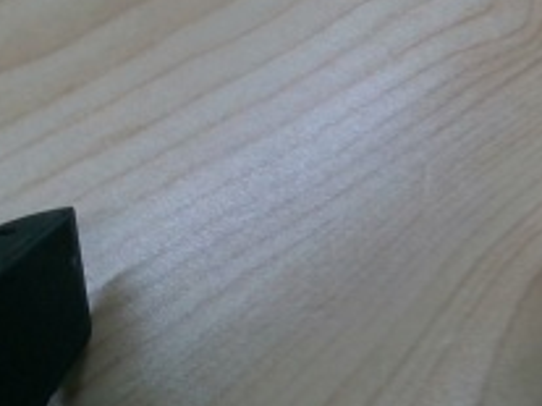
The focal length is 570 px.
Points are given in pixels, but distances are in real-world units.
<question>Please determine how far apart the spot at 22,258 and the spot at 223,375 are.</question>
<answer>~3.9cm</answer>
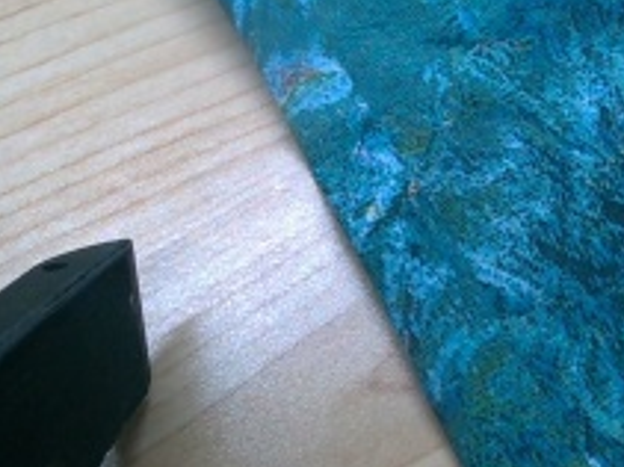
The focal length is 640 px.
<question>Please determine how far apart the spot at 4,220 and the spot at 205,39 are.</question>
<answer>~5.0cm</answer>
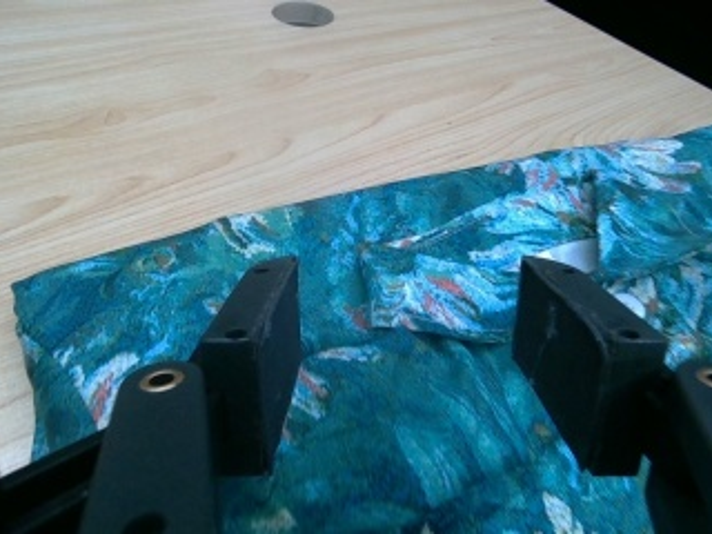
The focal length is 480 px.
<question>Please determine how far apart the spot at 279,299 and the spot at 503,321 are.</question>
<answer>~11.2cm</answer>
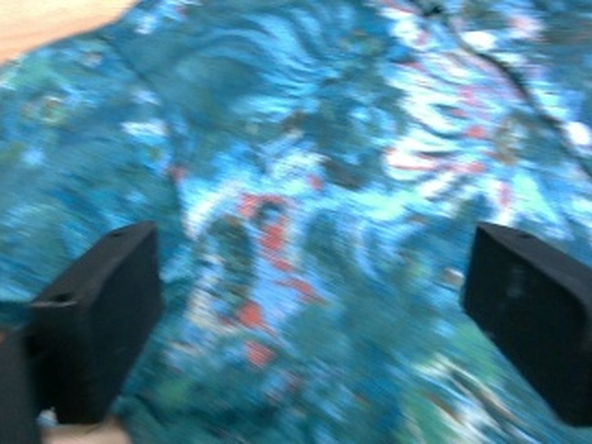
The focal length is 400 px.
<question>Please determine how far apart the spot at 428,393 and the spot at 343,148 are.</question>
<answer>~9.4cm</answer>
